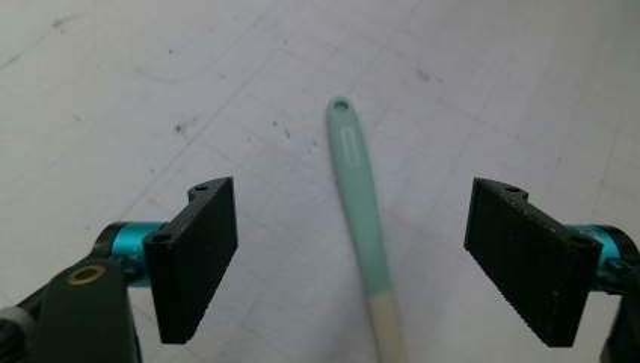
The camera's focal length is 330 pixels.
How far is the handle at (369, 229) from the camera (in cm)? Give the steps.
Physical size ≈ 1.5 cm
Opposite edges: (350, 234), (381, 227)
Size in the image = √((381 − 350)² + (234 − 227)²) = 32 px
Distance from the camera = focal length × physical size / size in the image = 330 × 1.5 / 32 = 15.5 cm
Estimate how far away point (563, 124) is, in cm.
19.0
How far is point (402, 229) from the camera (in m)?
0.161
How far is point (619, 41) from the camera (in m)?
0.220
